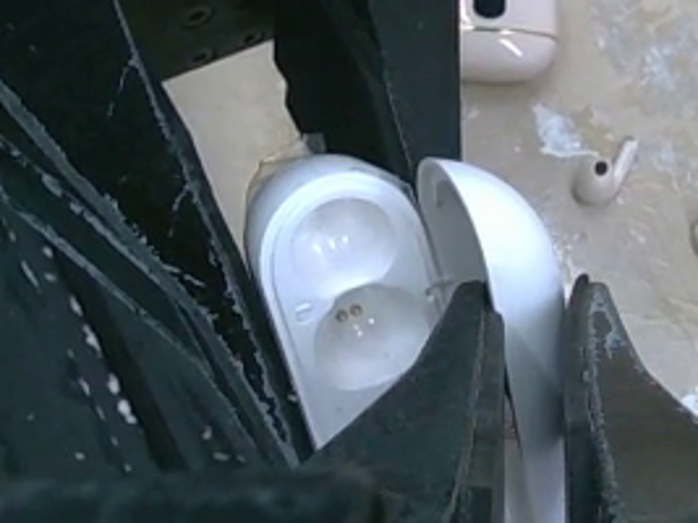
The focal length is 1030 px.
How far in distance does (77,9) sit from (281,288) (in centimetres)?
4.6

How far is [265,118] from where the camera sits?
38.9 cm

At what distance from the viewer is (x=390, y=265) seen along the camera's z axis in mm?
152

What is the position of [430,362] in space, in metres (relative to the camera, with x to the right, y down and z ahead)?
(0.009, 0.010, 0.109)

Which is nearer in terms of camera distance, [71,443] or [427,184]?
[427,184]

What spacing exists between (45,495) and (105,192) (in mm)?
105

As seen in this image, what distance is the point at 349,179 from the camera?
148mm

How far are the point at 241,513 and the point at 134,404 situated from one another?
1.159ft

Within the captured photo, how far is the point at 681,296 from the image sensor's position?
0.38 metres

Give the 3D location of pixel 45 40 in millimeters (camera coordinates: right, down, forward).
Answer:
(-34, -26, 125)

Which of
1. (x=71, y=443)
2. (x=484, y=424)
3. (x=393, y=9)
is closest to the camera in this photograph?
(x=484, y=424)

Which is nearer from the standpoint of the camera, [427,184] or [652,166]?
[427,184]

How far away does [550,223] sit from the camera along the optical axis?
14.99 inches

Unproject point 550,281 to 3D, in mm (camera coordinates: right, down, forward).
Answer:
(27, 3, 137)

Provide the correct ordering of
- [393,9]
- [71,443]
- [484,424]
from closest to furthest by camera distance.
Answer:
1. [484,424]
2. [393,9]
3. [71,443]

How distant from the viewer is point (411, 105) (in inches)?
5.91

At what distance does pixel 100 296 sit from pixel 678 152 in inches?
8.56

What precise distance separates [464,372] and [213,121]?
11.70 inches

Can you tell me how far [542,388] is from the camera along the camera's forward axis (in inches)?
5.44

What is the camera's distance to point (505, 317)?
0.13 meters

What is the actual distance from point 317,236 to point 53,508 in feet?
0.37

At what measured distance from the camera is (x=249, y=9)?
0.609ft
